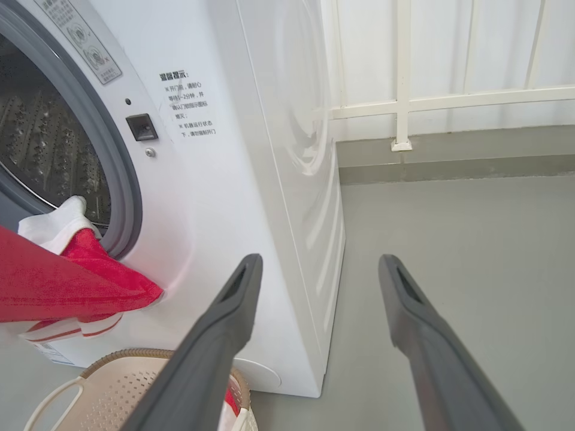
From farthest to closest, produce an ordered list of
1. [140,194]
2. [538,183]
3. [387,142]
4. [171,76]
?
[387,142], [538,183], [140,194], [171,76]

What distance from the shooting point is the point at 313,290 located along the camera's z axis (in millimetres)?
402

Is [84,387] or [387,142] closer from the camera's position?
[84,387]

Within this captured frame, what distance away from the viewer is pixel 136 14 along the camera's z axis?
18.4 cm

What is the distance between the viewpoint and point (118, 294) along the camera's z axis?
1.016ft

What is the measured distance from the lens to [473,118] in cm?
97.6

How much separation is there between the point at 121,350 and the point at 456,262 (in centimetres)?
66.7

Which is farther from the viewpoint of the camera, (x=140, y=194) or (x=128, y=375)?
(x=128, y=375)

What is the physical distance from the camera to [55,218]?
381 mm

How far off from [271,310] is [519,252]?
613mm

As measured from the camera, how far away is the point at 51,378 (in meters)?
0.60

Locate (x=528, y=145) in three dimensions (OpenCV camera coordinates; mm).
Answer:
(777, -226, 869)

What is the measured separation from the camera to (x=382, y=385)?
45.4 cm

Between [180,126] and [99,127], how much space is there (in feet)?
0.30

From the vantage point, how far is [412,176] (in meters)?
0.92

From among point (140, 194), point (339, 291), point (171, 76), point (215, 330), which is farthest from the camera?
point (339, 291)

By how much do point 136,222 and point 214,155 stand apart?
0.15 m

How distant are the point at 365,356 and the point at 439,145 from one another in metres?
0.78

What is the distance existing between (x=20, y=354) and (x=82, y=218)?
1.844ft

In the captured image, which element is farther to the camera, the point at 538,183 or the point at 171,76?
the point at 538,183

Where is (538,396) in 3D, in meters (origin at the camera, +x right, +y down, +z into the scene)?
(0.367, 0.267, 0.387)

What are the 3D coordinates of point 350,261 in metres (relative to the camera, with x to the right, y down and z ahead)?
(0.152, 0.112, 0.694)

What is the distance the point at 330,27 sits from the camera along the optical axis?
837 millimetres
